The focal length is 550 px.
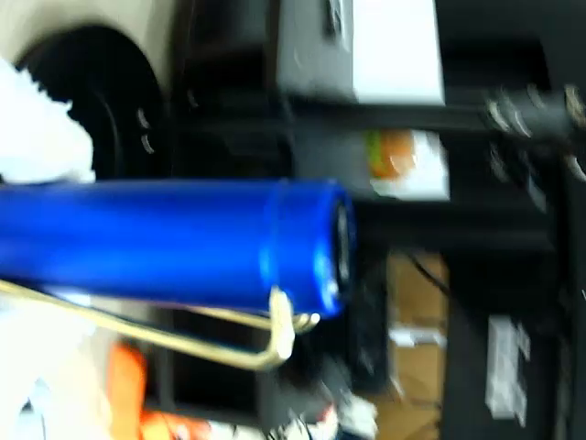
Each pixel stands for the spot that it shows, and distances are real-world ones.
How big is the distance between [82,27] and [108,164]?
99 millimetres

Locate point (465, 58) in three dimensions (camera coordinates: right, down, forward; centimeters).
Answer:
(14.3, -16.9, 48.6)

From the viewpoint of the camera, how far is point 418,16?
498mm

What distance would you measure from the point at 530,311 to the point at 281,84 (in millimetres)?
267

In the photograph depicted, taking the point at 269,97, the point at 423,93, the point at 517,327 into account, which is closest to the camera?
the point at 269,97

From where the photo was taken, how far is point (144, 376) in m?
0.364

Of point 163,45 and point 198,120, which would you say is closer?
point 198,120

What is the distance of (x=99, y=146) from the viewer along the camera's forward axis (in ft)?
1.086

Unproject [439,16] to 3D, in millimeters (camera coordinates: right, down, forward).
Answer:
(121, -215, 491)

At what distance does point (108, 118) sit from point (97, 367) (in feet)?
0.565

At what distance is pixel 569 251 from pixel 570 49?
0.641 ft

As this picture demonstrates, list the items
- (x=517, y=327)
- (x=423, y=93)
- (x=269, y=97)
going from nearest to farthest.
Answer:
1. (x=269, y=97)
2. (x=517, y=327)
3. (x=423, y=93)

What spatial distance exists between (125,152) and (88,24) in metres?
0.099

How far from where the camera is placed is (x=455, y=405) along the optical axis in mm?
440

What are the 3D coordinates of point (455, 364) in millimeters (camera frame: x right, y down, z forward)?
(118, 113, 445)

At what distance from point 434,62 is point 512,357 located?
11.09 inches

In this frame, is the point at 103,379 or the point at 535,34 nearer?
the point at 103,379

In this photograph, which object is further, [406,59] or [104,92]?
[406,59]

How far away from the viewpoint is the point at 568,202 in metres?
0.384

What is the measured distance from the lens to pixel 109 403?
35.1 cm

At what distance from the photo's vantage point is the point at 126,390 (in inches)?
13.87

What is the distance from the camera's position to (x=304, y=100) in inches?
11.68

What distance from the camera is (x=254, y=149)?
32.2cm
